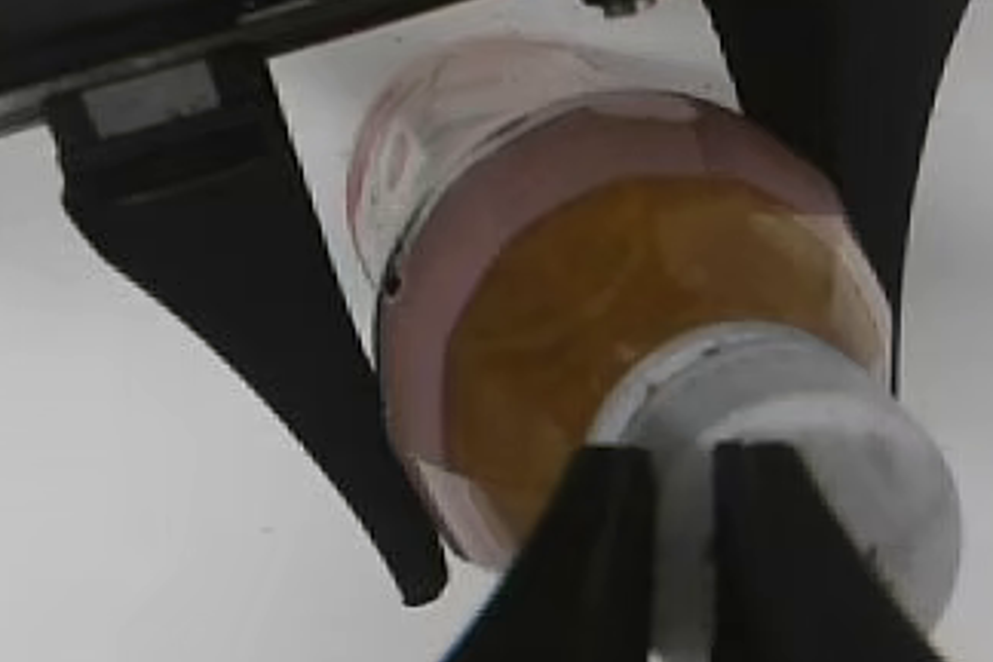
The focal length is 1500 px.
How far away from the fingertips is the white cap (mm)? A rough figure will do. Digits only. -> 17
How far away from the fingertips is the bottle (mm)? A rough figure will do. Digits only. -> 33
